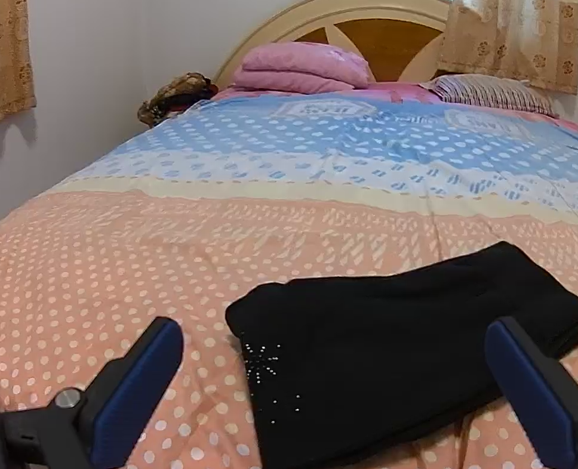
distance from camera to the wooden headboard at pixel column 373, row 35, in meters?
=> 1.664 m
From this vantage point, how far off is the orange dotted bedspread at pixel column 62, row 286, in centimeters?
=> 37.5 cm
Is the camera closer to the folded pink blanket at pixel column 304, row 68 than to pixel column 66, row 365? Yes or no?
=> no
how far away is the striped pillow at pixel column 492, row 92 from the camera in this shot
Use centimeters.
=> 138.8 cm
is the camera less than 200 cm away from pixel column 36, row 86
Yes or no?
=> yes
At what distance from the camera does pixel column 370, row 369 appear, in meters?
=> 0.252 m
